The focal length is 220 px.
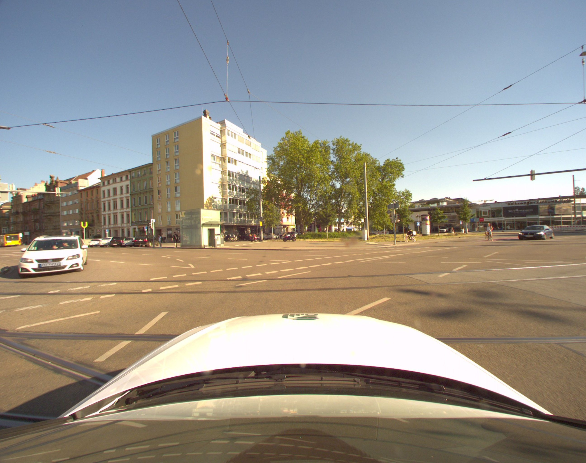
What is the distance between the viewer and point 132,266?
11.2 metres

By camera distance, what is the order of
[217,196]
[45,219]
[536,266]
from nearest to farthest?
[536,266] < [217,196] < [45,219]

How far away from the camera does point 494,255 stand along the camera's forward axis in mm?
10671

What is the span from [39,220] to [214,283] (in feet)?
371

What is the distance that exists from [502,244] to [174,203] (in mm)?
48569

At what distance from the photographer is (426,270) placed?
302 inches

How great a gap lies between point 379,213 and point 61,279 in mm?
43708

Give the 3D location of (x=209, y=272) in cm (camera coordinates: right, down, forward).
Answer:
(-351, 165, 879)

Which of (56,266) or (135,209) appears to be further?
(135,209)

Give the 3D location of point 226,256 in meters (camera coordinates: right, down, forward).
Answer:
(-4.49, 1.67, 13.88)

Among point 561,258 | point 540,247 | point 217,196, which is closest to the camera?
point 561,258

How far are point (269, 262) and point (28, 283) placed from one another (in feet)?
29.1

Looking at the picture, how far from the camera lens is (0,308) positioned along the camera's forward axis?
198 inches

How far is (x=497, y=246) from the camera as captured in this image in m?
15.2

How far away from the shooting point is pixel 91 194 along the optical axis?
60.2 m

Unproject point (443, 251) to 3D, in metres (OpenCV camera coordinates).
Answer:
(8.98, 1.26, 13.40)

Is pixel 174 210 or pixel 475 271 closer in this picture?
pixel 475 271

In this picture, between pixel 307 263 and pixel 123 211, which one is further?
pixel 123 211

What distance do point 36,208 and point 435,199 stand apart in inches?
5395

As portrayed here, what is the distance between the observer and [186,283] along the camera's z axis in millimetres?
6865

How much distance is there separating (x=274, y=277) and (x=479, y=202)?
6757cm

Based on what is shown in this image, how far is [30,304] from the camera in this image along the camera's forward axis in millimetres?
5294

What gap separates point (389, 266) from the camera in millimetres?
8685
